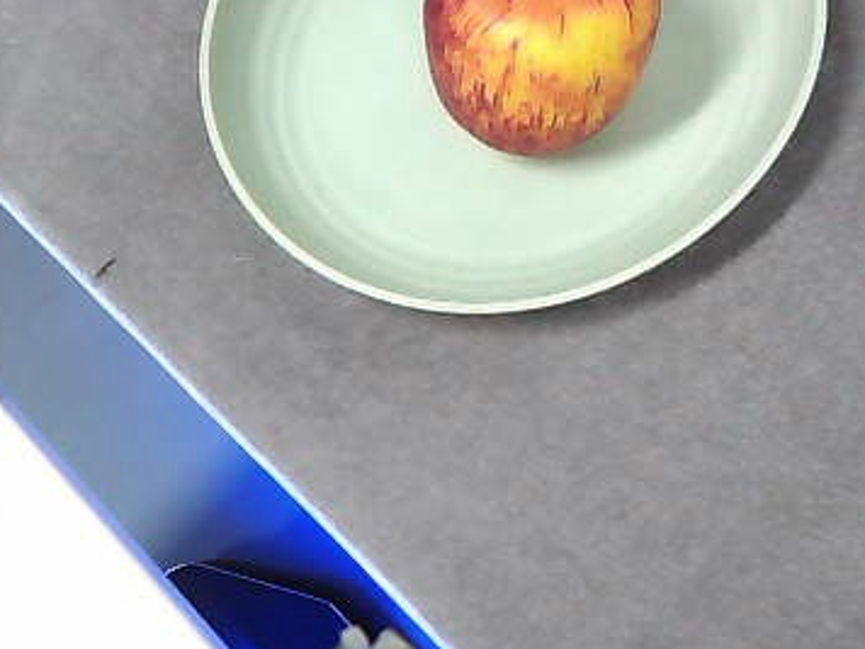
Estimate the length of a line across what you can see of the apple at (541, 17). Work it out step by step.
Actual size ≈ 6.5 cm
Edges: (426, 17), (657, 17)
Size in the image = 657 - 426 = 231 px
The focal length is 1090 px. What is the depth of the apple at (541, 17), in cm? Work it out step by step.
Distance = focal length * actual size / size in the image = 1090 * 6.5 / 231 = 30.7 cm
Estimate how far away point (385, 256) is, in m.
0.357
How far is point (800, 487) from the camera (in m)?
0.320
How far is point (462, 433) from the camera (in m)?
0.346
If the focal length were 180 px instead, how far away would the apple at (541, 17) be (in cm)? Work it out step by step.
Distance = focal length * actual size / size in the image = 180 * 6.5 / 231 = 5.1 cm
